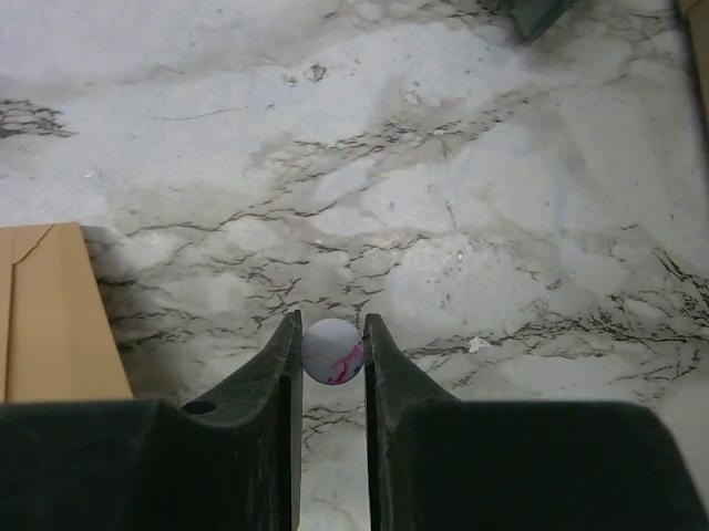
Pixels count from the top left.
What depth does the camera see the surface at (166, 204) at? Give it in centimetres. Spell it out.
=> eighteen centimetres
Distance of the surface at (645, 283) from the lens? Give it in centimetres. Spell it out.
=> twenty centimetres
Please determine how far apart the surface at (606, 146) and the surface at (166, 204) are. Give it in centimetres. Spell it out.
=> nineteen centimetres
